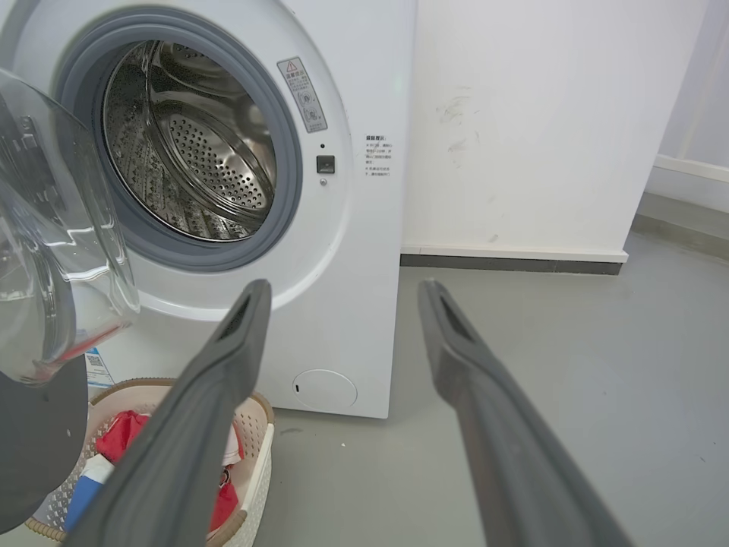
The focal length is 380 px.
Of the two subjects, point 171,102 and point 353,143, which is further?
point 171,102

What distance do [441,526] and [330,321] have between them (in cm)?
34.4

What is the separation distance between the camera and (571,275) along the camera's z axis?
1.17 m

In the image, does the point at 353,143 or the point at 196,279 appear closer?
the point at 353,143

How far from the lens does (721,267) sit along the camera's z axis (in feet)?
3.94

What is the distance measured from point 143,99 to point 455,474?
952 mm

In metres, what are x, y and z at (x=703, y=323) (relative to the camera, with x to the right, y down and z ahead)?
(0.842, 0.124, 0.971)

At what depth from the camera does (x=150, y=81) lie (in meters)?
0.76

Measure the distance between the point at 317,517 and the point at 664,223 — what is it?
1.51 meters

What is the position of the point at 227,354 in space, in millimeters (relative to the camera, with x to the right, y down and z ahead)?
(-31, 18, 83)

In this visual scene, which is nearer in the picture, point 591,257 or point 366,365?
point 366,365

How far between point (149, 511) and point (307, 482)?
635 mm

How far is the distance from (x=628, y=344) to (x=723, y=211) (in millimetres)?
933

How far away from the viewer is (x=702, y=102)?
4.313ft

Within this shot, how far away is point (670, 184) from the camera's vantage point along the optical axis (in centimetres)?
149.8

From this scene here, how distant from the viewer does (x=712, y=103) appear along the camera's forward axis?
4.238 ft

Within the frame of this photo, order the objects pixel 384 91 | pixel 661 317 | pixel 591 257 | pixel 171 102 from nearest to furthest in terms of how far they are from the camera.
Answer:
pixel 384 91, pixel 171 102, pixel 661 317, pixel 591 257

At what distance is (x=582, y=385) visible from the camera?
31.57 inches

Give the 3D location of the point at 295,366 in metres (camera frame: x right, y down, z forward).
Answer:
(-0.119, 0.155, 0.624)

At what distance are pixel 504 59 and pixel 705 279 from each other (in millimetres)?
879

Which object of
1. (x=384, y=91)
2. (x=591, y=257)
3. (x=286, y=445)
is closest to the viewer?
(x=384, y=91)

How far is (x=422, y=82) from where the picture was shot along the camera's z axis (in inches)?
36.29

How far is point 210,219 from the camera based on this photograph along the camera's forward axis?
82.8 cm
